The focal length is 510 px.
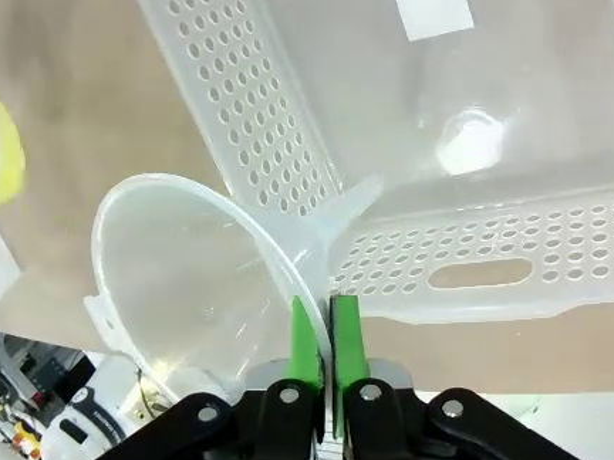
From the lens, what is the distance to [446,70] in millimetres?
255

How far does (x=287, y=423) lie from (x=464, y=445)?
35 mm

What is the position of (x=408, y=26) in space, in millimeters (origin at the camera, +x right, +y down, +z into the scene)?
(53, -106, 251)

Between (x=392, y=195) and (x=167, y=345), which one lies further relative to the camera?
(x=392, y=195)

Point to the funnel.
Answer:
(196, 277)

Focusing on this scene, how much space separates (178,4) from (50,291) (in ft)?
1.700

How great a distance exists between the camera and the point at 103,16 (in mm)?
334

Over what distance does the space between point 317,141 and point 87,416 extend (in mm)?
758

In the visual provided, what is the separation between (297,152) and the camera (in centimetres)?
29.6

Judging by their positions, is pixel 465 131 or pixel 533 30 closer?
pixel 533 30

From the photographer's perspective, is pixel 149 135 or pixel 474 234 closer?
pixel 474 234

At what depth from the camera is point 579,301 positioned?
0.205 m

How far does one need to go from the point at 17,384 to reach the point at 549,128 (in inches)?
78.64

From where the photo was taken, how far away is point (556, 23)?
0.215 meters

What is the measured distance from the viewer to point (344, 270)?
11.86 inches

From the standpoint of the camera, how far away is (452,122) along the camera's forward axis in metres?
0.270

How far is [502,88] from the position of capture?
24.6 centimetres

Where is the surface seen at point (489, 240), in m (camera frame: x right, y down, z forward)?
(0.099, 0.007, 0.268)
